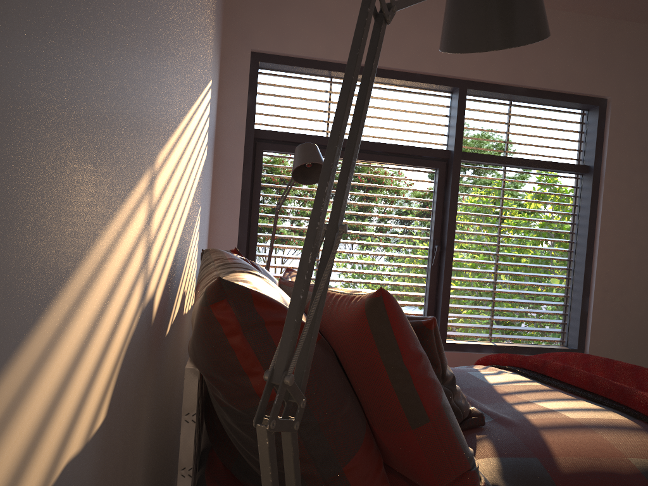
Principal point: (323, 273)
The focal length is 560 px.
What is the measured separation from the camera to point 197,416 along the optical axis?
127 cm

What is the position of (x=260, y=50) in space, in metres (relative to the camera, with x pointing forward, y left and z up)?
(3.71, 0.42, 1.48)

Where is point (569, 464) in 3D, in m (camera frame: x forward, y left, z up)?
(1.53, -0.67, -0.52)

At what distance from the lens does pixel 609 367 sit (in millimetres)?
2583

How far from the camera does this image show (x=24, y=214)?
0.44 meters

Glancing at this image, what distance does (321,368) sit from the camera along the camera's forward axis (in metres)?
1.24

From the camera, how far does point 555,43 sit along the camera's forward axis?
402cm

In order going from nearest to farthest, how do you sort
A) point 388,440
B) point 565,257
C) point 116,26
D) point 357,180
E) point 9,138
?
point 9,138
point 116,26
point 388,440
point 357,180
point 565,257

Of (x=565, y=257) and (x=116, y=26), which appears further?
(x=565, y=257)

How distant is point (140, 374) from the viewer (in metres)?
1.10

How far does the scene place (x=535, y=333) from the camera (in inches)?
169

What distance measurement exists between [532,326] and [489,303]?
1.30ft

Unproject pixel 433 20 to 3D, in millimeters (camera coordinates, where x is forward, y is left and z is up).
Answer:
(3872, -754, 1750)

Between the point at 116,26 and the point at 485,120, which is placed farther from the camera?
the point at 485,120

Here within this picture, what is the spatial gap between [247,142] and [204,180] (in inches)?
41.2

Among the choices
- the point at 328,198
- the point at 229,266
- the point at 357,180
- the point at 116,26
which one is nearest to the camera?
the point at 328,198

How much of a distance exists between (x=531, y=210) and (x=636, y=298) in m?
1.03

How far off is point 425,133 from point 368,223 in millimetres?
777

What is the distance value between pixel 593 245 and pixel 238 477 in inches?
146

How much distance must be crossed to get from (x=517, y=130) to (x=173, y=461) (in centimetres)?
341

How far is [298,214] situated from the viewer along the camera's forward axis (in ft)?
13.0

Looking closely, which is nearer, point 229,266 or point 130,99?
point 130,99

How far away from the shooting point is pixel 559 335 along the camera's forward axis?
4324 mm
